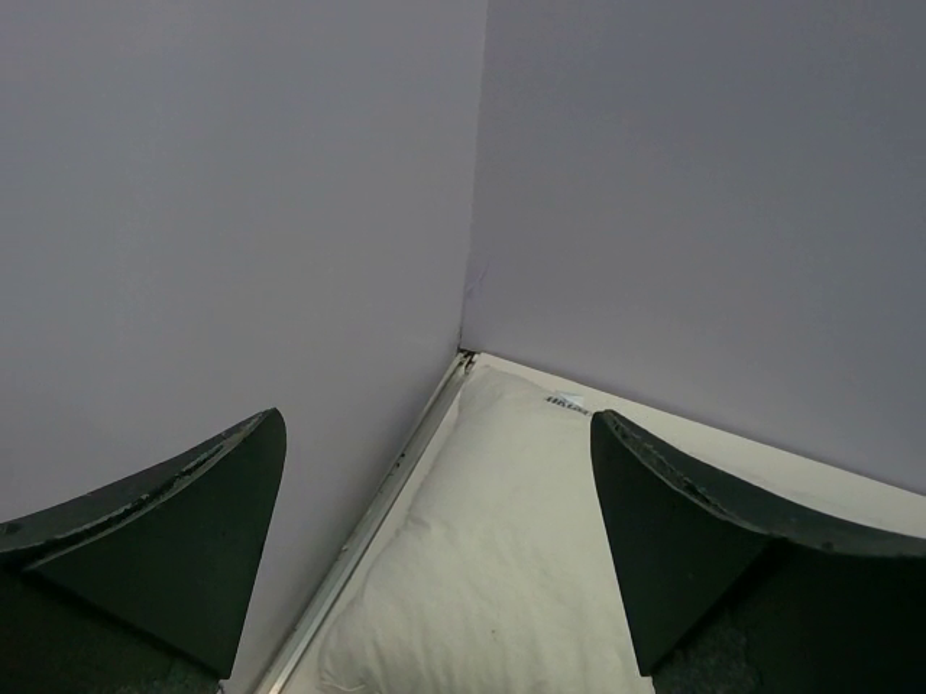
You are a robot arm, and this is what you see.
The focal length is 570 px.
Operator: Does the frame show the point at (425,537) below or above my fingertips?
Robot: Below.
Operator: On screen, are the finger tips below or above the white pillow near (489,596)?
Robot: Above.
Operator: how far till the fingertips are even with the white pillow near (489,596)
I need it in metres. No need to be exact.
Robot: 0.07 metres.
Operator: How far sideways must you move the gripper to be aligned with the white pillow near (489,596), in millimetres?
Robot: Right by 29 millimetres.
